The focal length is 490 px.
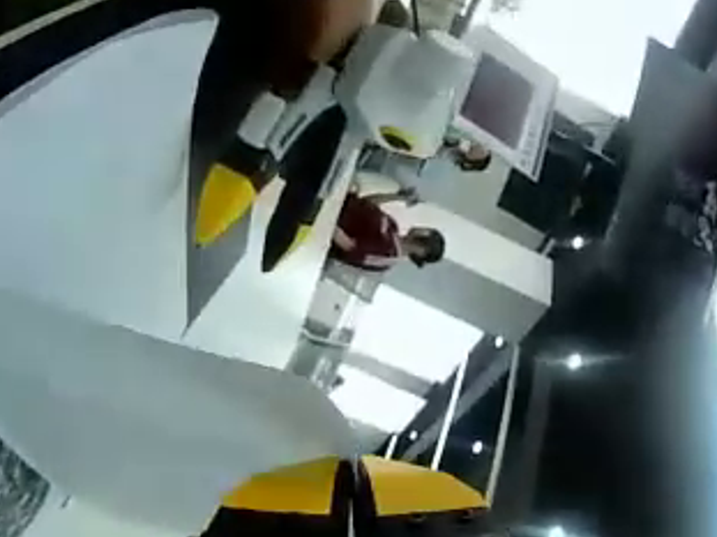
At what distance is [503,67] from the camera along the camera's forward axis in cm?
101.9

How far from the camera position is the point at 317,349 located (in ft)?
11.42

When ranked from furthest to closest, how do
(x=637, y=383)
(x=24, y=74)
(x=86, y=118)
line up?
1. (x=637, y=383)
2. (x=86, y=118)
3. (x=24, y=74)

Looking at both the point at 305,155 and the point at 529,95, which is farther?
the point at 529,95

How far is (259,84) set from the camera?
12.88 inches

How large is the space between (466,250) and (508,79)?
3730 millimetres

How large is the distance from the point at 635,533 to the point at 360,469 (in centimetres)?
310.2

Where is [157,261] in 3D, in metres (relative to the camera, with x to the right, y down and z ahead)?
(-0.136, -0.003, 0.311)

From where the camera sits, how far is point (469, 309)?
4.90 meters

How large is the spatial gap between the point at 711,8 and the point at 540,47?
174.7 cm

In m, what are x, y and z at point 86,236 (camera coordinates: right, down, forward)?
(-0.133, -0.014, 0.211)

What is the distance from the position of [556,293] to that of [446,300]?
1140 mm

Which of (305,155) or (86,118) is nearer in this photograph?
(86,118)

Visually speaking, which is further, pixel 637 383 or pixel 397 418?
pixel 397 418

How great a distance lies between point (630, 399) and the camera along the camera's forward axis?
2.91m

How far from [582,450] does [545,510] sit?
55.7cm

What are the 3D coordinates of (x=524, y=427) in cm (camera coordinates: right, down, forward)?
(150.8, 146.9, 410.6)

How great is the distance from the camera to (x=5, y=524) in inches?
8.13

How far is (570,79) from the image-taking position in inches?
162.18

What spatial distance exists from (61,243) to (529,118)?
1.03 metres

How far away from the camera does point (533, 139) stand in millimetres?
1018

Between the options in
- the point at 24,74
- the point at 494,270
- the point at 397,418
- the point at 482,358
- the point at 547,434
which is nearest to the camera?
the point at 24,74

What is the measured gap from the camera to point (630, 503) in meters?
2.43
